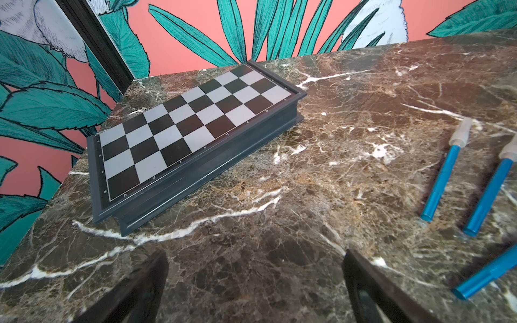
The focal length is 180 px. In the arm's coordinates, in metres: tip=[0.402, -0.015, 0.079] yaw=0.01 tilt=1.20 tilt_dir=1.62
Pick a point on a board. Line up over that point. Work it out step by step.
Board: pixel (190, 134)
Going straight down, the gripper lands at: (264, 283)
Offset right in the image ≈ -0.076 m
Offset up in the image ≈ 0.131 m
Image right, in the arm's axes = (cos(yaw), sin(yaw)) = (cos(0.01), sin(0.01)) = (1.000, 0.010)
Image up, in the arm's axes = (-sin(yaw), cos(yaw)) = (-0.010, 1.000)
Move = offset right · image right + offset up · image up = -0.076 · (1.000, 0.010) + 0.131 · (-0.010, 1.000) = (-0.077, 0.130) m
Goal = tip + move = (0.402, -0.015) + (-0.077, 0.130) = (0.325, 0.115) m
Distance to move = √((-0.077)² + 0.130²) = 0.151 m
Lined up to begin with (within 0.02 m)? 0.151 ≥ 0.02, so no
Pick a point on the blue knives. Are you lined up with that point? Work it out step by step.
Blue knives: pixel (442, 179)
Going straight down, the gripper lands at: (264, 283)
Offset right in the image ≈ 0.172 m
Offset up in the image ≈ 0.071 m
Image right, in the arm's axes = (cos(yaw), sin(yaw)) = (cos(0.01), sin(0.01)) = (1.000, 0.010)
Image up, in the arm's axes = (-sin(yaw), cos(yaw)) = (-0.010, 1.000)
Move = offset right · image right + offset up · image up = 0.172 · (1.000, 0.010) + 0.071 · (-0.010, 1.000) = (0.171, 0.073) m
Goal = tip + move = (0.402, -0.015) + (0.171, 0.073) = (0.573, 0.058) m
Distance to move = √(0.171² + 0.073²) = 0.186 m
Lined up (within 0.02 m)? 0.186 ≥ 0.02, so no
